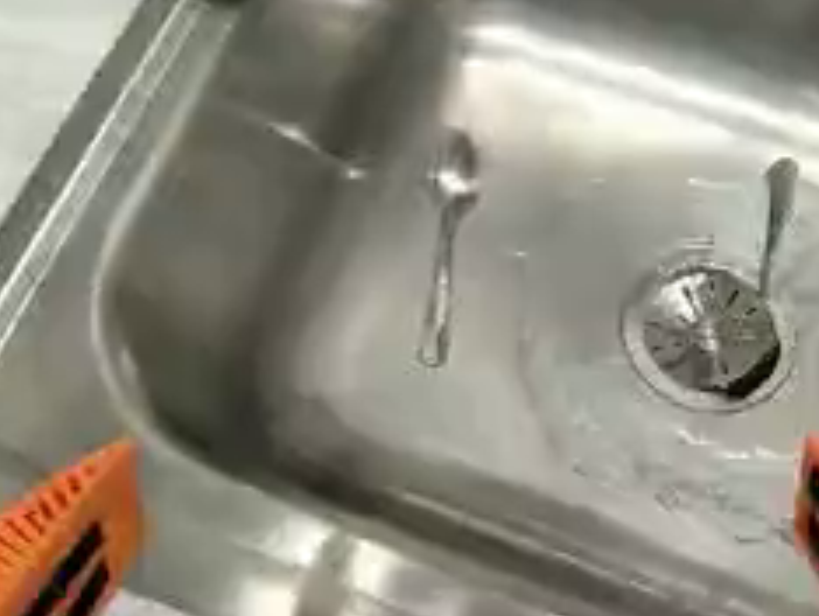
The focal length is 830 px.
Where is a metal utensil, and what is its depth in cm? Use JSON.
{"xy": [449, 180], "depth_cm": 56.1}
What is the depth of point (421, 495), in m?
0.50
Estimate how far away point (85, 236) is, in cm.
33.3
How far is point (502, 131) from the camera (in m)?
0.58
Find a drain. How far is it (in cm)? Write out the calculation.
Position in the image: (698, 323)
Endpoints: (668, 267), (737, 404)
Span in the image = √((737 − 668)² + (404 − 267)²) = 153 px
Real span ≈ 9.8 cm
Distance = focal length × real span / span in the image = 830 × 9.8 / 153 = 53.2 cm
